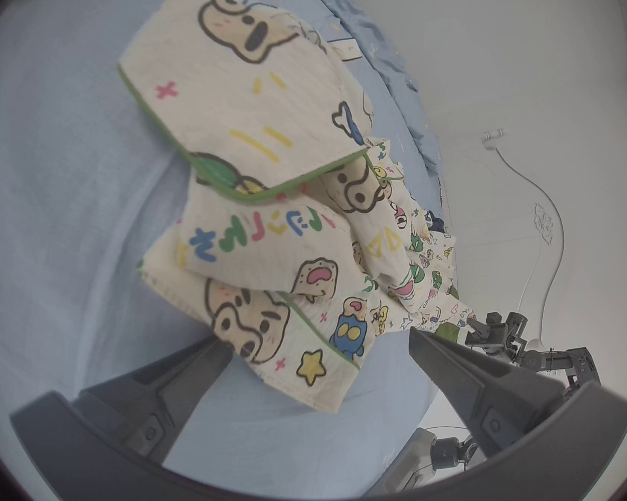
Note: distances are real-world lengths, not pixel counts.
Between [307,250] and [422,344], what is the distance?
0.072m

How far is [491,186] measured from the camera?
81.9 centimetres

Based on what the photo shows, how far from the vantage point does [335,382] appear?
12.5 cm

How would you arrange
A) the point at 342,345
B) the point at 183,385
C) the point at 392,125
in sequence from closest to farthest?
the point at 183,385 → the point at 342,345 → the point at 392,125

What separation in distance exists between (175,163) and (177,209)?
2.2cm

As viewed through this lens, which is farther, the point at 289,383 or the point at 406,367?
the point at 406,367

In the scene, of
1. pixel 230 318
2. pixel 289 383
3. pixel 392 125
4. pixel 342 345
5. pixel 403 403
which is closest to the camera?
pixel 230 318

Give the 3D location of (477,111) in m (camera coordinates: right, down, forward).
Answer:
(1.280, -1.071, 0.998)

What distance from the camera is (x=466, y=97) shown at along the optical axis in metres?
1.063

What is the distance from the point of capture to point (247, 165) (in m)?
0.061

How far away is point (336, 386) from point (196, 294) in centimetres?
11.6

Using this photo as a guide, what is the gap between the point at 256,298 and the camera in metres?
0.091

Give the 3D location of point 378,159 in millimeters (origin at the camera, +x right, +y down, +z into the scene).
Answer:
(59, -83, 162)

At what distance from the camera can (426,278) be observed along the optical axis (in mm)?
219

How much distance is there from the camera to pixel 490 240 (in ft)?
2.514

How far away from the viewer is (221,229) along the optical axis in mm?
65

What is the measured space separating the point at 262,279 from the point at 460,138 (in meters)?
1.635

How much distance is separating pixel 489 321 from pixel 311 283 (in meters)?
0.528

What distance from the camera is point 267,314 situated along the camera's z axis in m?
0.095

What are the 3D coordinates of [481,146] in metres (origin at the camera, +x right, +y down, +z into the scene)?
(1.097, -0.664, 0.903)

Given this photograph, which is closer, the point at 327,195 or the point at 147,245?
the point at 147,245

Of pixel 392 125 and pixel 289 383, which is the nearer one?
pixel 289 383
